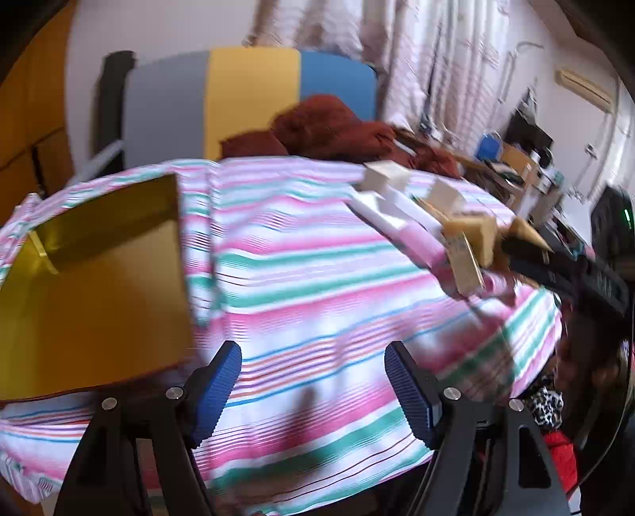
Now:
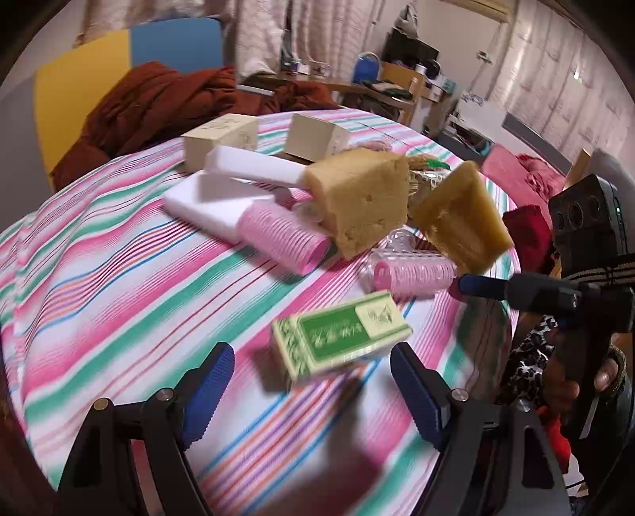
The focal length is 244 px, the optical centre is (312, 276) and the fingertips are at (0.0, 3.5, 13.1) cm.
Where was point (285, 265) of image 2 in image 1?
[420, 257]
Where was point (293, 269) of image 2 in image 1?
[424, 260]
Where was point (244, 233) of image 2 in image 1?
[402, 236]
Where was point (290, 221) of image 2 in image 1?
[429, 236]
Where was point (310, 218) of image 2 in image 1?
[438, 240]
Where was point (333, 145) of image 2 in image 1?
[454, 206]
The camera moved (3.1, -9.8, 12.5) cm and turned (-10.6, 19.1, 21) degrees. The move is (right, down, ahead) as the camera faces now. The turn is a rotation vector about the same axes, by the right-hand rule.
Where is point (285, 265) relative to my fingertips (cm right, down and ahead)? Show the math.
Match in image 1: (420, 257)
Lens distortion: too large to triangulate
Depth by eye ≈ 16.8 cm
Right of the camera = (x - centre x) * depth / focal length = (285 - 312) * 16.8 / 244 = -1.9 cm
Down from the camera = (y - centre y) * depth / focal length = (265 - 276) * 16.8 / 244 = -0.8 cm
Offset = (right, down, depth) - fingertips = (-1.9, -0.8, 16.8) - (0.0, 3.5, 13.1) = (-1.9, -4.3, 3.7) cm
Between the fingers? no
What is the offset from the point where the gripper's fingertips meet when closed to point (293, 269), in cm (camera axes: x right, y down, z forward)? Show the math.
Match in image 1: (424, 260)
Lens distortion: too large to triangulate
Depth by eye ≈ 16.6 cm
Right of the camera = (x - centre x) * depth / focal length = (293 - 312) * 16.6 / 244 = -1.3 cm
Down from the camera = (y - centre y) * depth / focal length = (269 - 276) * 16.6 / 244 = -0.5 cm
Offset = (right, down, depth) - fingertips = (-1.3, -0.5, 16.6) - (0.0, 3.5, 13.1) = (-1.3, -4.0, 3.5) cm
Between the fingers? no
